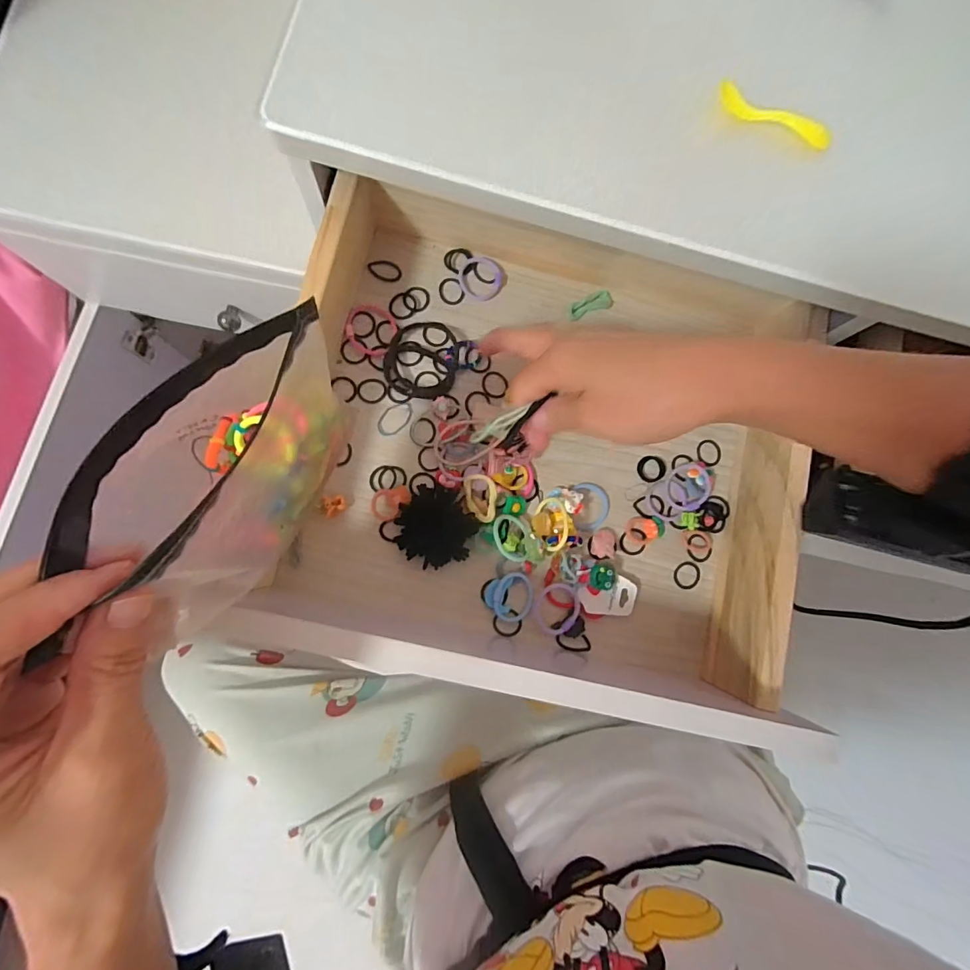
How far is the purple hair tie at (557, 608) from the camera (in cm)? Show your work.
Endpoints: (557, 582), (557, 635)
Real size ~ 3.8 cm
Size in pixels = 635 - 582 = 53 px
Focal length ~ 460 px
Distance from the camera = focal length * real size / size in pixels = 460 * 3.8 / 53 = 33.0 cm
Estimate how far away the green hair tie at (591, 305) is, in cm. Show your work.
Endpoints: (569, 313), (612, 297)
Real size ~ 3.7 cm
Size in pixels = sqrt((612 - 569)**2 + (313 - 297)**2) = 46 px
Distance from the camera = focal length * real size / size in pixels = 460 * 3.7 / 46 = 37.0 cm
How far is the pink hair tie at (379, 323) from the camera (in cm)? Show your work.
Endpoints: (349, 311), (392, 339)
Real size ~ 3.9 cm
Size in pixels = sqrt((392 - 349)**2 + (339 - 311)**2) = 51 px
Distance from the camera = focal length * real size / size in pixels = 460 * 3.9 / 51 = 35.2 cm
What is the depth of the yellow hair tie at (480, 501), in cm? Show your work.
Endpoints: (478, 473), (484, 524)
Real size ~ 3.6 cm
Size in pixels = sqrt((484 - 478)**2 + (524 - 473)**2) = 51 px
Distance from the camera = focal length * real size / size in pixels = 460 * 3.6 / 51 = 32.5 cm
